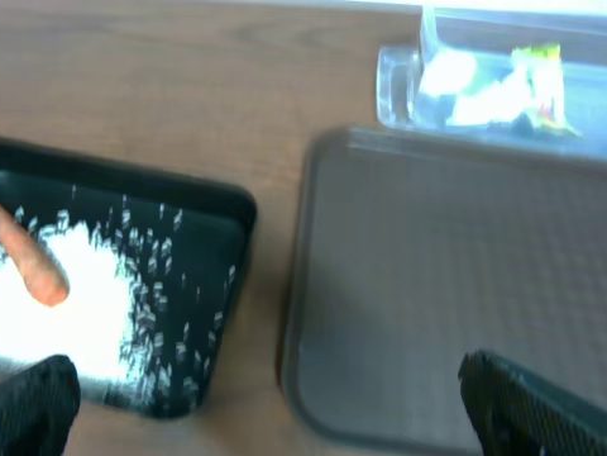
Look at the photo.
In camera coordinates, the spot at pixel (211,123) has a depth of 0.435 metres.
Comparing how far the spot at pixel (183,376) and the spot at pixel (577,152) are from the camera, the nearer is the spot at pixel (183,376).
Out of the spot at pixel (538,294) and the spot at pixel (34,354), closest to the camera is the spot at pixel (34,354).
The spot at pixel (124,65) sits 0.471 metres from the camera.
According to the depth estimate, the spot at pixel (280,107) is 0.460 metres from the camera.
